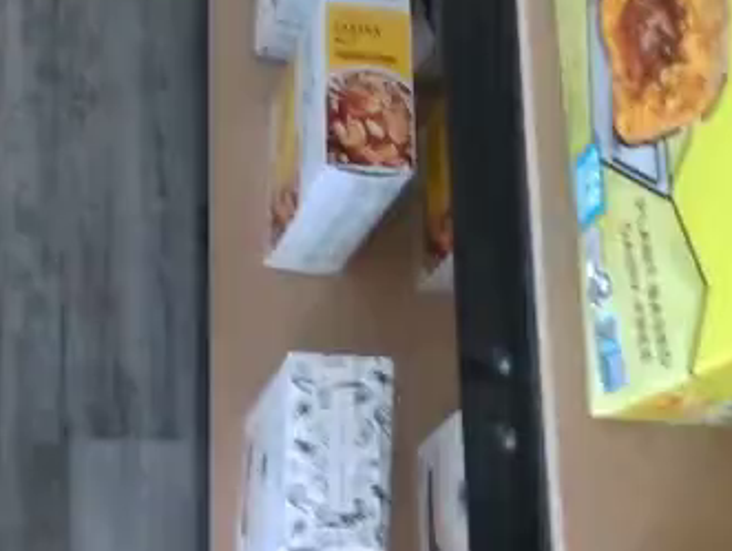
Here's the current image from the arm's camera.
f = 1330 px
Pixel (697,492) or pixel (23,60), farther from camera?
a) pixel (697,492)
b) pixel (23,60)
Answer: b
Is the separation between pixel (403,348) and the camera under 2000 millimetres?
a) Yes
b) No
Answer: a
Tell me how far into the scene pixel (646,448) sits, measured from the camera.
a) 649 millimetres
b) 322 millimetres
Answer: b
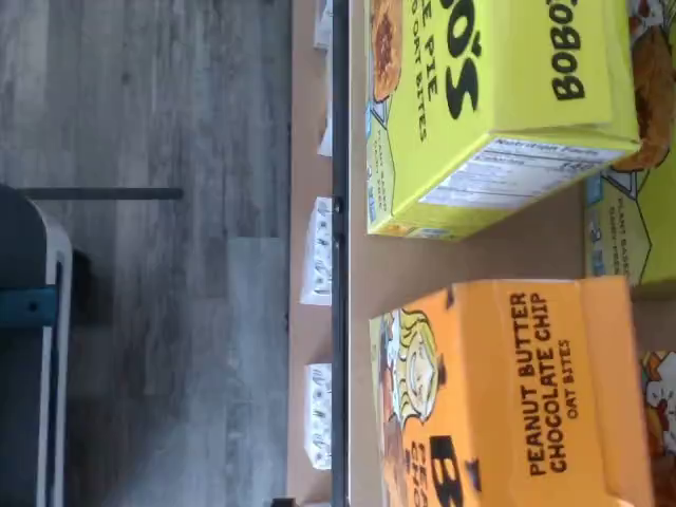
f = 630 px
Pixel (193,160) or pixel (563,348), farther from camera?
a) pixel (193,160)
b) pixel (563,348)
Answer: a
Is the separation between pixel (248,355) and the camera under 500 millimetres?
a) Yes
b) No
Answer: b
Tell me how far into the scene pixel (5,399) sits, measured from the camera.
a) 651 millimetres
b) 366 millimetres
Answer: a
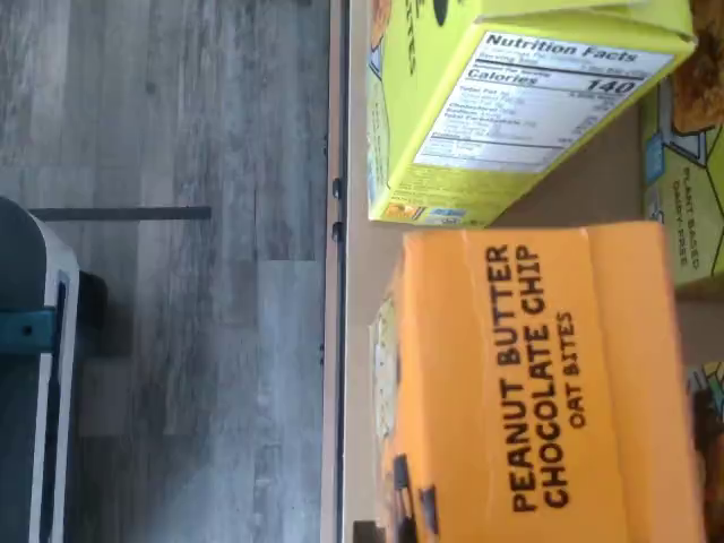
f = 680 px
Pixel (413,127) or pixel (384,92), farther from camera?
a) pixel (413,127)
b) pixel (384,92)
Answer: b
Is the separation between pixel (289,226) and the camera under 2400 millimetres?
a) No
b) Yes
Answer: b
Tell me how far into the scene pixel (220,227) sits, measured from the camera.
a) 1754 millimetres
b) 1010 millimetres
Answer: b
